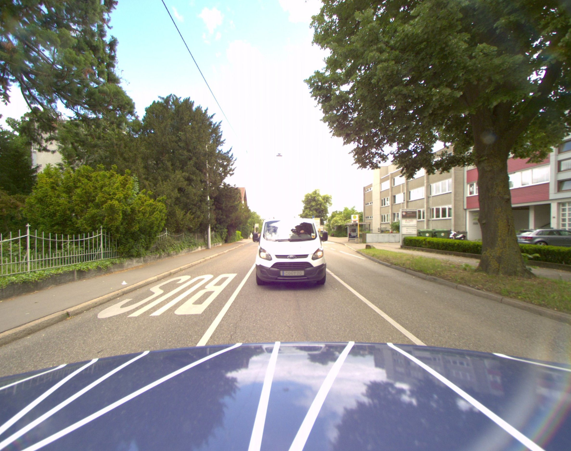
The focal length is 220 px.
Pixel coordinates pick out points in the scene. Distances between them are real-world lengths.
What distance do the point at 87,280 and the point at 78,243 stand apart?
1739mm

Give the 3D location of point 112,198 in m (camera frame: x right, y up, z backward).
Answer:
(-6.17, 0.94, -7.60)

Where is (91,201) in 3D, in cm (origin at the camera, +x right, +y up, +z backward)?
(-718, 88, -789)

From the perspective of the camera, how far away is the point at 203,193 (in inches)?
644

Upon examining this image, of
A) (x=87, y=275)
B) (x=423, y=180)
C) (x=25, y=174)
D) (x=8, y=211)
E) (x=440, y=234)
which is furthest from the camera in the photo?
(x=423, y=180)

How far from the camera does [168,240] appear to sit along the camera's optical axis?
12.0 m

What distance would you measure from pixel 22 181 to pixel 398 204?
46362 mm

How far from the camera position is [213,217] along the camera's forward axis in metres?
19.5

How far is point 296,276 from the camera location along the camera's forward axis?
5.43 metres

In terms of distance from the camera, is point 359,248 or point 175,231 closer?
point 175,231

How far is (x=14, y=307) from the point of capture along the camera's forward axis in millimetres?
4541

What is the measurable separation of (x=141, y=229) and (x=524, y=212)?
37.8 metres

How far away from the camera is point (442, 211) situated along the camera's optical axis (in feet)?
95.0

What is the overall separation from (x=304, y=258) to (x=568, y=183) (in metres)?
25.5

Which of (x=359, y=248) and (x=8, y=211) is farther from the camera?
(x=359, y=248)

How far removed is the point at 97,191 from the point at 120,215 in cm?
112

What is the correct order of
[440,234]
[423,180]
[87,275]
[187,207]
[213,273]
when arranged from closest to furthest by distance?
1. [87,275]
2. [213,273]
3. [187,207]
4. [440,234]
5. [423,180]

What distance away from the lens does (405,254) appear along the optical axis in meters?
14.2

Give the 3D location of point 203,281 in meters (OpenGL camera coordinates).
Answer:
(-2.85, -1.96, -7.47)

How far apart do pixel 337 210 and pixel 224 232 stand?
41.7 m

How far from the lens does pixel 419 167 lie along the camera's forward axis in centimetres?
854

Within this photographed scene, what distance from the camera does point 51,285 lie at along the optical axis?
5.56 metres

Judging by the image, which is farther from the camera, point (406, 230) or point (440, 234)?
point (440, 234)
